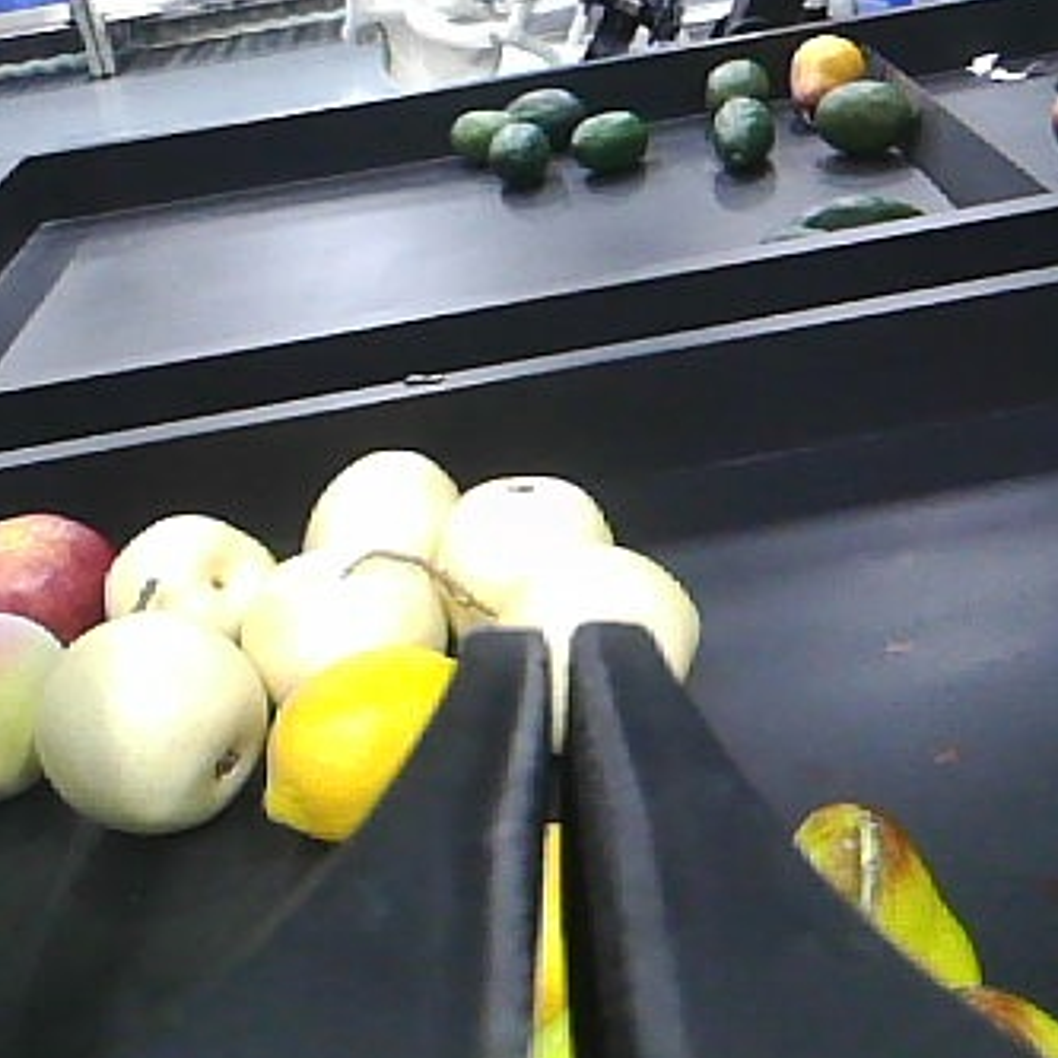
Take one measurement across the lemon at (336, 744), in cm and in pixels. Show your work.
Real size: about 7.5 cm
Opposite edges: (290, 825), (393, 646)
Apparent size = sqrt((393 - 290)^2 + (825 - 646)^2) = 207 px
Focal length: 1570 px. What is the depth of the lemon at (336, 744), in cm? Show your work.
Depth = focal length * real size / apparent size = 1570 * 7.5 / 207 = 56.9 cm
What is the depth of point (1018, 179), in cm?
110.4
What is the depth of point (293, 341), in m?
0.929
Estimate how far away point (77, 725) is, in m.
0.595
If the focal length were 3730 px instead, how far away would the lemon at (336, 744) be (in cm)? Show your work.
Depth = focal length * real size / apparent size = 3730 * 7.5 / 207 = 135.1 cm
